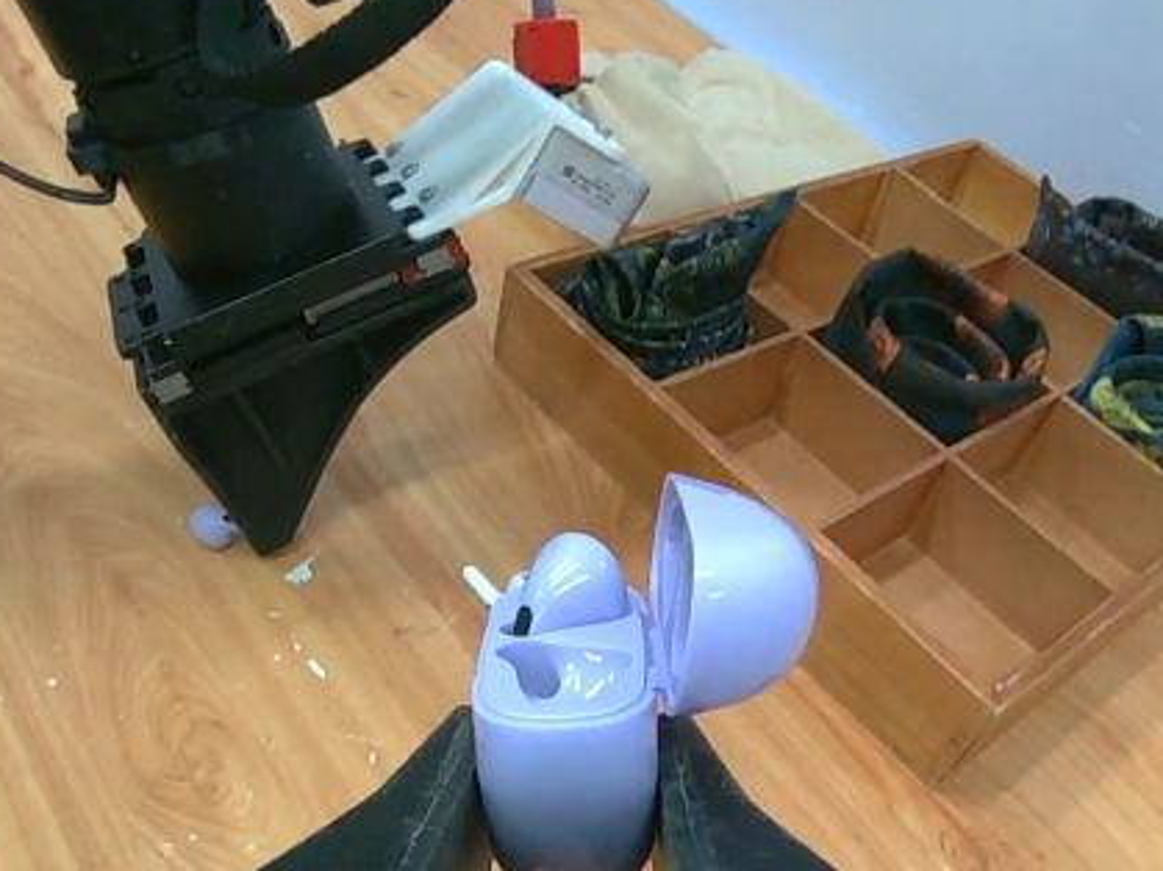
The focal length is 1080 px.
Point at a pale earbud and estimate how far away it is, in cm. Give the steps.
Position in the image: (578, 589)
Opposite edges: (523, 590), (621, 570)
Size in the image = sqrt((621 - 523)^2 + (590 - 570)^2) = 100 px
Real size ≈ 1.3 cm
Distance = focal length * real size / size in the image = 1080 * 1.3 / 100 = 14.0 cm
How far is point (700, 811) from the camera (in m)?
0.105
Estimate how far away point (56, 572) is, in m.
0.354
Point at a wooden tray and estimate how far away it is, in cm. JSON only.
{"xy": [983, 561], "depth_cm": 42.6}
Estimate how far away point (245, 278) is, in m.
0.295
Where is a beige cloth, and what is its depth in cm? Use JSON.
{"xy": [745, 120], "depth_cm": 64.0}
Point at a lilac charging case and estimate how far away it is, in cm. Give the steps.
Position in the image: (570, 700)
Opposite edges: (490, 836), (747, 498)
Size in the image = sqrt((747 - 490)^2 + (836 - 498)^2) = 425 px
Real size ≈ 4.7 cm
Distance = focal length * real size / size in the image = 1080 * 4.7 / 425 = 11.9 cm
